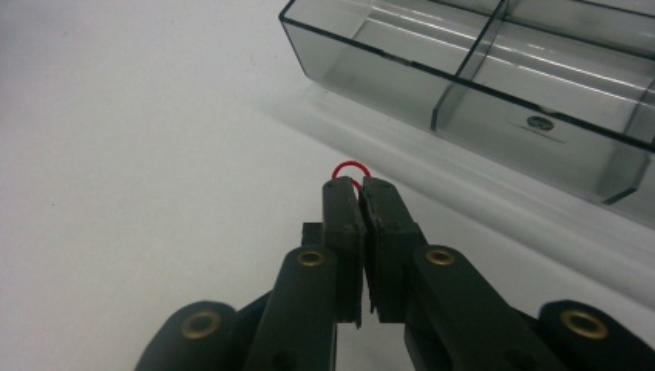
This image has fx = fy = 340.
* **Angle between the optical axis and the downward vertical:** 24°
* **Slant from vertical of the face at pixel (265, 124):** 90°
